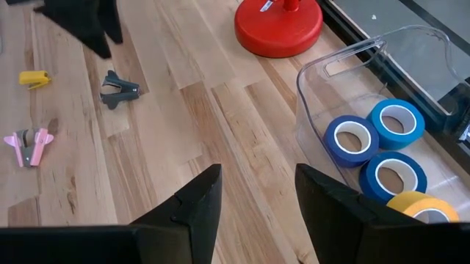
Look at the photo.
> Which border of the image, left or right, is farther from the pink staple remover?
right
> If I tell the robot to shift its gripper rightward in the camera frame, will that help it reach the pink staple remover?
no
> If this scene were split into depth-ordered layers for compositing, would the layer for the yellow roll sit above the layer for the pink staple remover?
yes
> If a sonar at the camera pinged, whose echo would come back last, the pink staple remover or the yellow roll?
the pink staple remover
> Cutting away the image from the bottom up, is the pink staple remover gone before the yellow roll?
no
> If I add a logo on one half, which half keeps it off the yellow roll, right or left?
left
